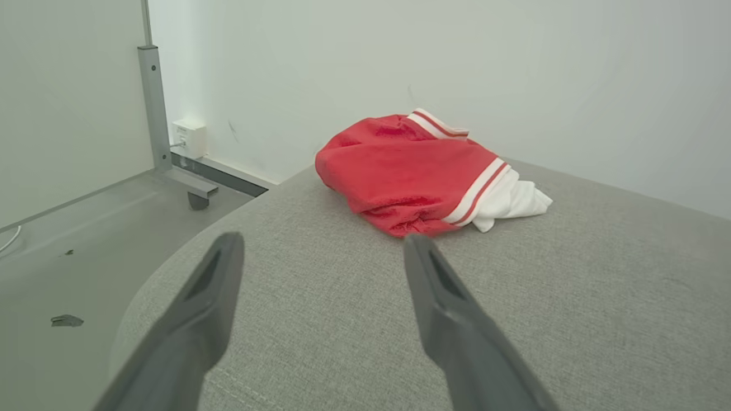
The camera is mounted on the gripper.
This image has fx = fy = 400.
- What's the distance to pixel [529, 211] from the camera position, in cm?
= 40.3
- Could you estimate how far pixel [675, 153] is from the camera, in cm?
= 67.7
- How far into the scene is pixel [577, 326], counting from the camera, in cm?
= 29.0
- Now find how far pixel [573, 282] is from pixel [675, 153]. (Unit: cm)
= 49.2
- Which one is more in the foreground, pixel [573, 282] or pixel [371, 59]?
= pixel [573, 282]
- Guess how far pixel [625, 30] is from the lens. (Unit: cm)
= 65.2
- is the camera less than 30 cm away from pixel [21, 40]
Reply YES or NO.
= NO
